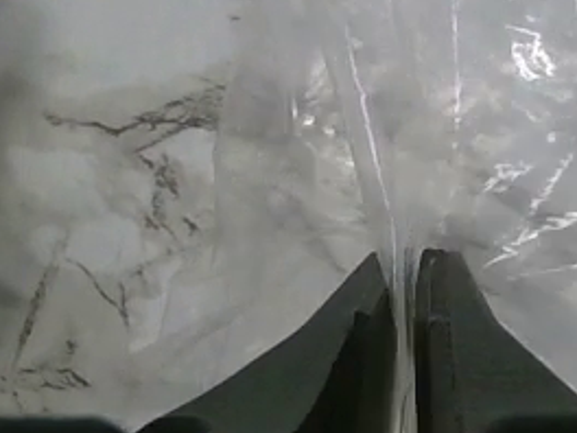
What's the depth to the point at (206, 27), in millimeters?

~222 millimetres

Quick check: how far is the point at (31, 324) from the point at (309, 22), in millimeters?

~100 millimetres

Camera-to-point at (309, 22) range, in millimeters?

~218 millimetres

I'd like to know the distance between the point at (342, 265) and the point at (182, 180). [millimeters]

~45 millimetres

Would you say the point at (156, 77) lies more than 400 millimetres from where the camera is? Return a boolean.

False

Judging from the image, how far is the point at (156, 77) from the point at (254, 232), in millimeters?

~46 millimetres

Estimate depth: the point at (182, 180). [millimeters]

~220 millimetres

